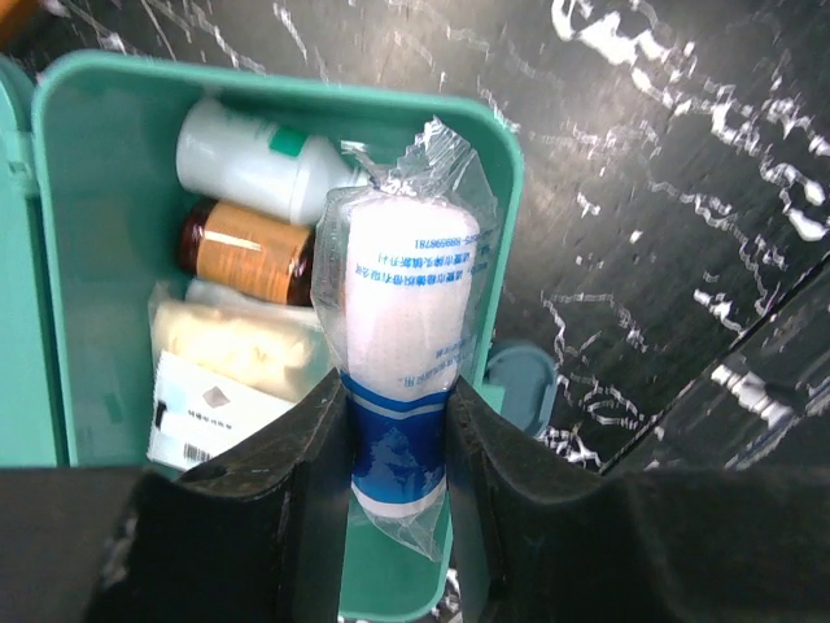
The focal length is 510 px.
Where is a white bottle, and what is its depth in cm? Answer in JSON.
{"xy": [253, 149], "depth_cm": 23.4}
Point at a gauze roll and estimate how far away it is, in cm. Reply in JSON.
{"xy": [402, 299], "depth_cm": 10.3}
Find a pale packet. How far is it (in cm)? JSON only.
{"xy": [234, 344], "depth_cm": 23.3}
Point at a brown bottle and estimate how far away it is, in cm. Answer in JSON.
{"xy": [247, 247], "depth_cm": 25.0}
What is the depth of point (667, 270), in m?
0.297
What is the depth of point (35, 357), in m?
0.193
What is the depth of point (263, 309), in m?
0.260
